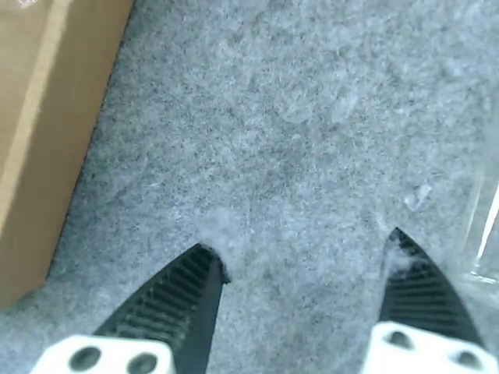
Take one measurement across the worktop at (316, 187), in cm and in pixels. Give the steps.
Actual span ≈ 16.4 cm
Opposite edges: (76, 187), (479, 187)
Span in the image = 479 − 76 = 403 px
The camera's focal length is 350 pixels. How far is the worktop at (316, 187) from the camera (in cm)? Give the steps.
Distance = focal length × actual span ÷ span in the image = 350 × 16.4 ÷ 403 = 14.2 cm
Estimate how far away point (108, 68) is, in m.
0.140
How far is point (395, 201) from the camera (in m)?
0.141
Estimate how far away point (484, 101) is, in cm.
13.5
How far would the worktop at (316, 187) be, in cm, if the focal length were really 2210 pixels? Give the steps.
Distance = focal length × actual span ÷ span in the image = 2210 × 16.4 ÷ 403 = 89.9 cm
